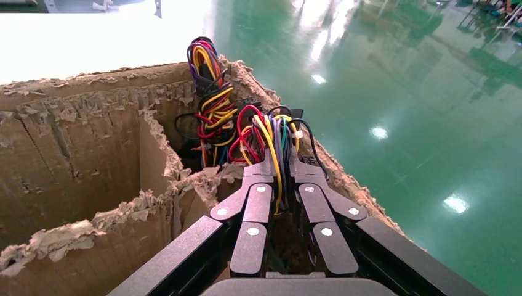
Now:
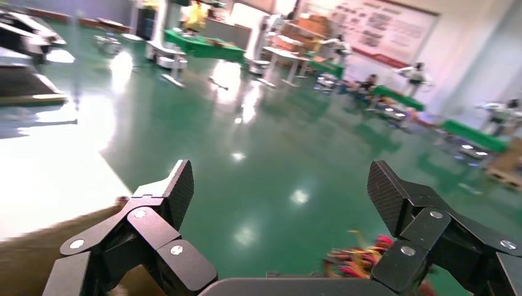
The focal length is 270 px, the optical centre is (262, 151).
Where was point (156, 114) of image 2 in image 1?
[238, 20]
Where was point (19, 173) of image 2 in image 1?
[90, 52]
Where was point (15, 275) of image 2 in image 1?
[14, 164]
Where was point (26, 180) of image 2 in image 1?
[96, 60]
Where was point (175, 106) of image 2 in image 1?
[258, 12]
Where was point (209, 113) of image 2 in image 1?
[295, 24]
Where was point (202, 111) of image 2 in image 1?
[288, 20]
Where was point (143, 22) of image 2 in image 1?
out of view
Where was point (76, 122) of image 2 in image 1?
[159, 15]
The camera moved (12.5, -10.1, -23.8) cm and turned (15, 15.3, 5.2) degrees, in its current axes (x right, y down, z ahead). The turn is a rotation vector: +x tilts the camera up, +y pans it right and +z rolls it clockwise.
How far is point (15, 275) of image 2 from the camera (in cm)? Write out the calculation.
Match in image 1: (14, 164)
Lens distortion: small
Without the rotation = (14, 164) rotated by (-15, -15.3, -5.2) degrees = (-192, 298)
Parallax in x = -192 - 15 = -207 px
Pixels from centre = -192 - 262 = -454 px
Depth = (focal length * move right - pixels from centre * move ahead) / parallax = (270 * 12.5 - (-454) * (-23.8)) / (-207) = (3375 - 10805.2) / (-207) = -7430.2 / (-207) = 35.9 cm
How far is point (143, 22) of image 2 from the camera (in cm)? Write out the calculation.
Match in image 1: out of view, so can't triangulate
Depth by eye: about 466.5 cm
